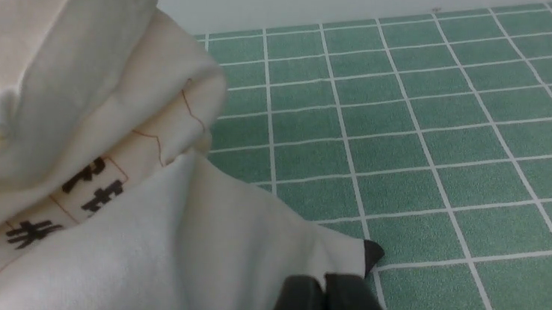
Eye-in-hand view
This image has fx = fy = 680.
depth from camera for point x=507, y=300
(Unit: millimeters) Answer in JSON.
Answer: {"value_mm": 391}
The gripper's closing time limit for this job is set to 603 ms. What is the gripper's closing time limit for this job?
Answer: The gripper's closing time limit is 603 ms.
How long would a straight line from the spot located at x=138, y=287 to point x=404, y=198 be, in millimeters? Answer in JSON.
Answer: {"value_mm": 252}
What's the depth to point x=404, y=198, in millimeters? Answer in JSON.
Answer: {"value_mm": 464}
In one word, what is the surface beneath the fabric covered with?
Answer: Tiles
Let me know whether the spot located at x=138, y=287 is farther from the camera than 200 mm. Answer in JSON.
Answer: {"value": true}
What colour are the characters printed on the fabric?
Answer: The printed characters are black.
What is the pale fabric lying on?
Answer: A green tiled surface
